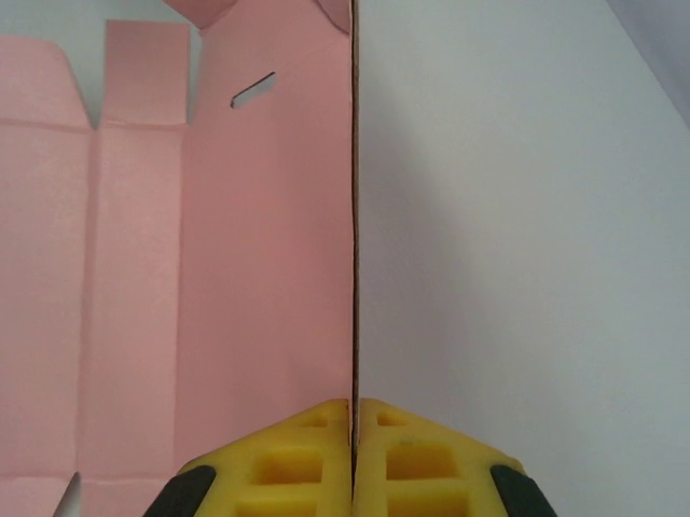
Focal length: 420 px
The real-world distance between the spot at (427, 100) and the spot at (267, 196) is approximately 0.199 metres.
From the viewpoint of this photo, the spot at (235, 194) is 0.170 metres away.
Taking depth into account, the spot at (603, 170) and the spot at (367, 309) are 0.251 metres apart.
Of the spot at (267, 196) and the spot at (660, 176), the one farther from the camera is the spot at (660, 176).
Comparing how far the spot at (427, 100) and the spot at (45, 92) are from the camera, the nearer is the spot at (45, 92).
